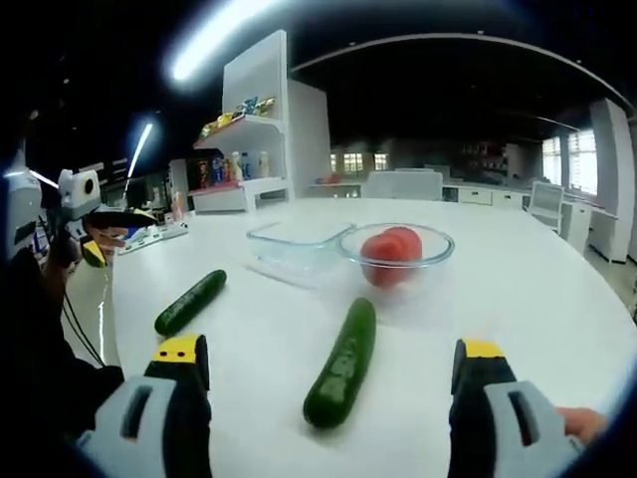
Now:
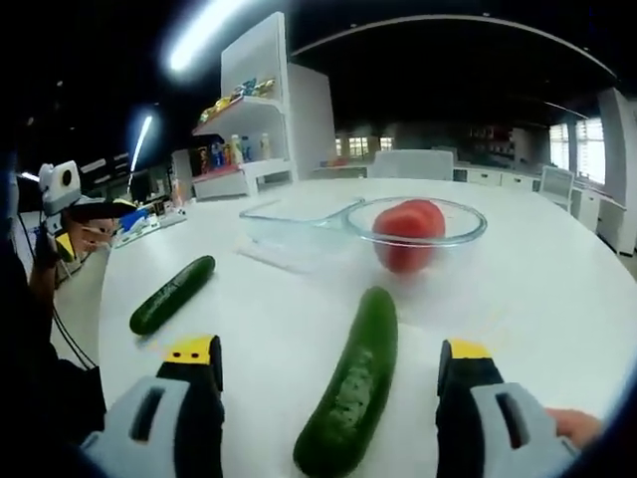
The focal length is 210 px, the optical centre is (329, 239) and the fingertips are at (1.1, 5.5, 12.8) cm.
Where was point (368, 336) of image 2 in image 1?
[353, 333]
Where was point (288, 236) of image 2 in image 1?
[288, 254]
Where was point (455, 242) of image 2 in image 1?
[426, 263]
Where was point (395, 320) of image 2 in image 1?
[375, 324]
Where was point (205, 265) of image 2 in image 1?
[218, 278]
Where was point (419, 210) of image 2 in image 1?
[399, 237]
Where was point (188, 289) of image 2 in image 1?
[204, 298]
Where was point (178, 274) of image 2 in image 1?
[196, 284]
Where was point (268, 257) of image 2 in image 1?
[272, 272]
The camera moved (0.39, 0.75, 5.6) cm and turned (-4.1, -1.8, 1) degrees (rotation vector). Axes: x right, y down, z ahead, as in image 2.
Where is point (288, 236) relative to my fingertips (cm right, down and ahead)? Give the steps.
Match in image 1: (288, 254)
Lens distortion: small
Corrected for the turn = (288, 254) rotated by (4.1, 1.8, -1) degrees = (295, 240)
Shift in x = 295 - 288 = 7 px, too small to triangulate
Depth by eye ≈ 28.6 cm
Right of the camera = (x - centre x) · depth / focal length = (288 - 329) · 28.6 / 210 = -5.6 cm
Down from the camera = (y - centre y) · depth / focal length = (236 - 239) · 28.6 / 210 = -0.4 cm
From the fingertips = (right, down, depth) - fingertips = (-5.6, -0.4, 28.6) - (1.1, 5.5, 12.8) = (-6.7, -5.9, 15.8) cm
If I closed now, would that point be between the fingertips? no
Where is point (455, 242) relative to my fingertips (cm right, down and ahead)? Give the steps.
Match in image 1: (426, 263)
Lens distortion: too large to triangulate
Depth by eye ≈ 14.9 cm
Right of the camera ≈ 10.3 cm
Down from the camera ≈ 0.2 cm
From the fingertips = (right, down, depth) - fingertips = (10.3, 0.2, 14.9) - (1.1, 5.5, 12.8) = (9.2, -5.3, 2.1) cm
If I closed now, would that point be between the fingertips? no
